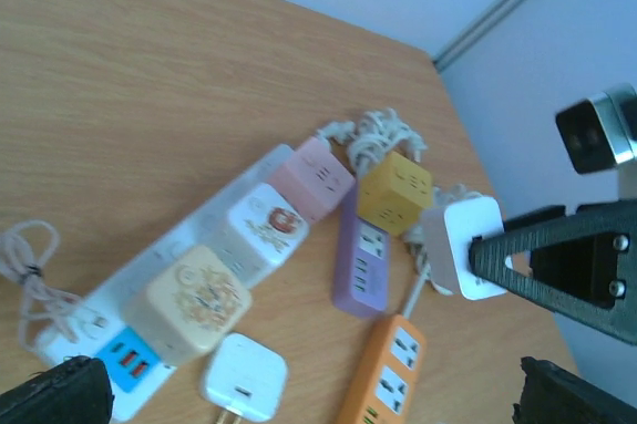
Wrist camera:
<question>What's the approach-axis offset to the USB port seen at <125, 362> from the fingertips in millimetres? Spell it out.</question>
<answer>One hundred forty-five millimetres</answer>
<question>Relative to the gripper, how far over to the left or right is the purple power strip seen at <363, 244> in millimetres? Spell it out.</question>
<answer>Right by fifty-four millimetres</answer>
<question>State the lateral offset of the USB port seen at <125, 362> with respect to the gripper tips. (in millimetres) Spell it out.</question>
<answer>Left by one hundred twenty-four millimetres</answer>
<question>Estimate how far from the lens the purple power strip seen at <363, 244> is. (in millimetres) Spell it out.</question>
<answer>Four hundred sixty-nine millimetres</answer>
